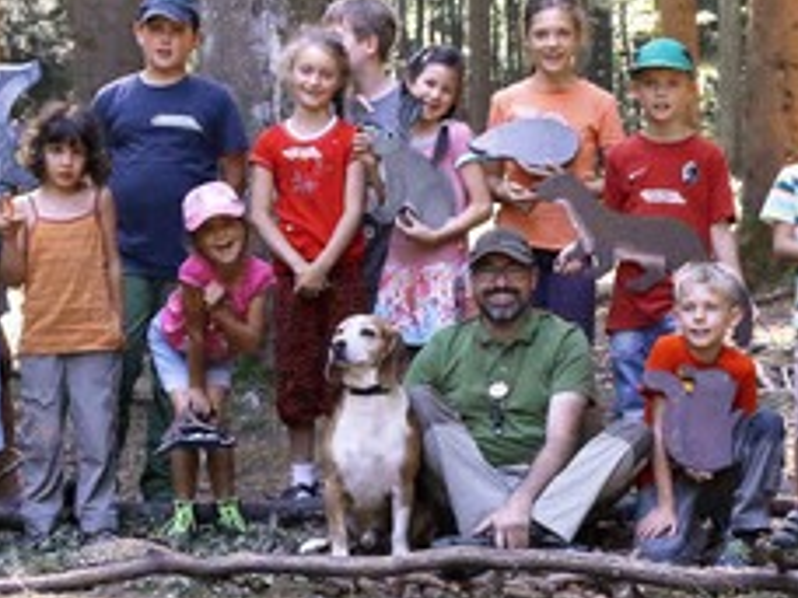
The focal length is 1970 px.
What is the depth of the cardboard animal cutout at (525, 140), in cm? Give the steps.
Opposite edges: (478, 134), (574, 158)
Actual size: about 34.5 cm
Size in the image = sqrt((574 - 478)^2 + (158 - 134)^2) = 99 px
Depth = focal length * actual size / size in the image = 1970 * 34.5 / 99 = 686.5 cm
